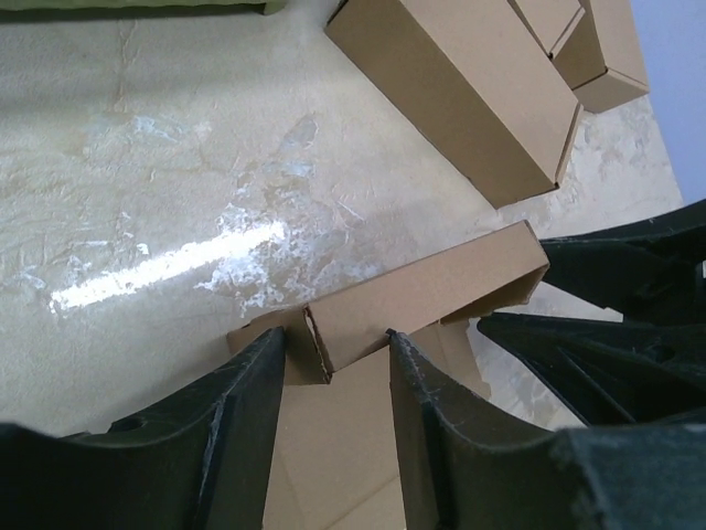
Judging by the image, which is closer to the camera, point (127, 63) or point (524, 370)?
point (127, 63)

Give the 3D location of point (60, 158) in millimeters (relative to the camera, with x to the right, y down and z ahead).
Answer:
(-123, -45, 174)

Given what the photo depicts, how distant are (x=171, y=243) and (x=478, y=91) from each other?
0.643 feet

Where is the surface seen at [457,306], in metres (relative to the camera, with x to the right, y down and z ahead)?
(0.040, 0.015, 0.175)

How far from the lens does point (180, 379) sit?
18.6 cm

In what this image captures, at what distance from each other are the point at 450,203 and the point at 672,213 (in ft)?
0.436

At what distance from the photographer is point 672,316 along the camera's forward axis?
0.208 meters

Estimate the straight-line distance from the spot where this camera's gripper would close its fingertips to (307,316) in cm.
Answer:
1.4

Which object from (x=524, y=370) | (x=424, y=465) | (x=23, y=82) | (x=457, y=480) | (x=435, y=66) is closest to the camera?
(x=457, y=480)

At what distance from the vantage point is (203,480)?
0.214 ft

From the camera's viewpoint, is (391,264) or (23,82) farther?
(391,264)

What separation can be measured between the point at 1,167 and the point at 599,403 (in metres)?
0.271

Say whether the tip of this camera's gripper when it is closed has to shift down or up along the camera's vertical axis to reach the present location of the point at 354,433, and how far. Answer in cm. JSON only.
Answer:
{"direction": "down", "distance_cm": 6.4}

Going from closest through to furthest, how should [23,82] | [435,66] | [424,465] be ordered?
1. [424,465]
2. [23,82]
3. [435,66]

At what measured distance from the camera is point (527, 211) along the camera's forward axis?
357 mm

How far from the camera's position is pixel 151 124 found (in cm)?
19.7

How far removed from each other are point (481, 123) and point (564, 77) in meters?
0.183

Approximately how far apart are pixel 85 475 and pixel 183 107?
0.657 ft

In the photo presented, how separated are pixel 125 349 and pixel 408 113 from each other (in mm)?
220

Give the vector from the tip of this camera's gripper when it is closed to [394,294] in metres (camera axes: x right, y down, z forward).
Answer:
(0.021, -0.015, 0.012)

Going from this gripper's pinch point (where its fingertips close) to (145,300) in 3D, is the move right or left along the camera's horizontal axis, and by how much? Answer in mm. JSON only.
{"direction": "left", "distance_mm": 84}

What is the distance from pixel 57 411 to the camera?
0.160m

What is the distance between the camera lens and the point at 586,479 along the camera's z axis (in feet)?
0.103

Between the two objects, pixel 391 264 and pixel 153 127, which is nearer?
pixel 153 127

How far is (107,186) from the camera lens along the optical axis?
0.182 m

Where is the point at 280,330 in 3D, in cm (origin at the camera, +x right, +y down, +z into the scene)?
(-2.7, 2.1, 14.5)

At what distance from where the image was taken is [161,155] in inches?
7.76
